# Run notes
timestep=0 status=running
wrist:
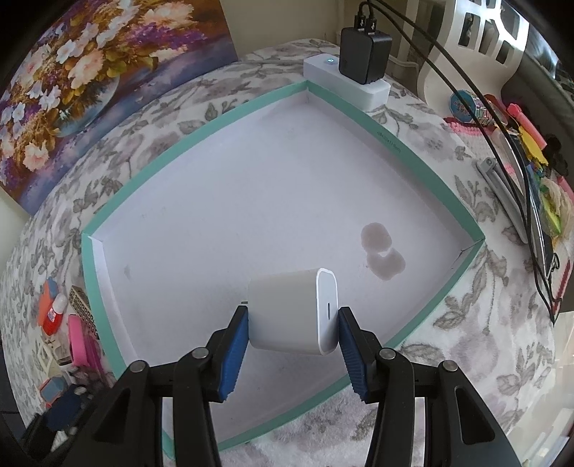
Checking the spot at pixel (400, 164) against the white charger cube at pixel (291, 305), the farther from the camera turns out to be the spot at pixel (400, 164).
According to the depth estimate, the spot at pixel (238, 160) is 19 cm from the camera.
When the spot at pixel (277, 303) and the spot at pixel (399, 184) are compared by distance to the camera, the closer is the spot at pixel (277, 303).
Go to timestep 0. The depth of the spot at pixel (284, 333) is 10 cm.
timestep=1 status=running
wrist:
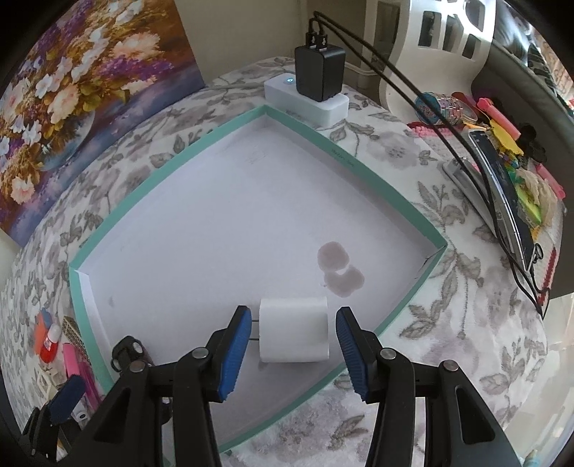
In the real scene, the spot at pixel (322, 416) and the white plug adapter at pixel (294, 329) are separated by 8 cm, point to point.
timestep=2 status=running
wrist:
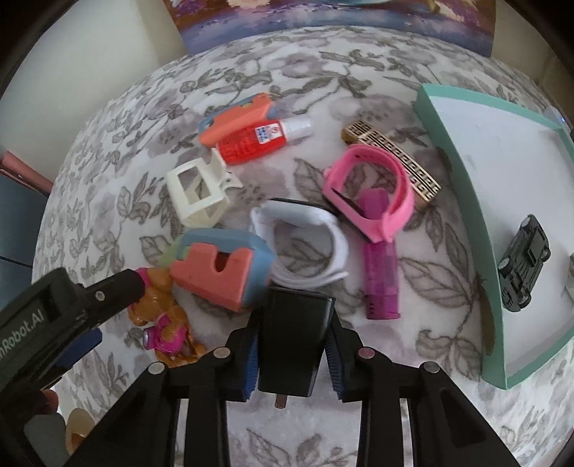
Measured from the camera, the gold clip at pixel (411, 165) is 12 cm away.
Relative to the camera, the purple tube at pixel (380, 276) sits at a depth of 12 cm.
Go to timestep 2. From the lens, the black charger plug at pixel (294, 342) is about 9 cm away.
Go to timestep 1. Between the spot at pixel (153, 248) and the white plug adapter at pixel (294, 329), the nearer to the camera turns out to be the white plug adapter at pixel (294, 329).
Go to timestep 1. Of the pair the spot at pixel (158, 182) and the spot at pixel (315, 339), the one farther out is the spot at pixel (158, 182).
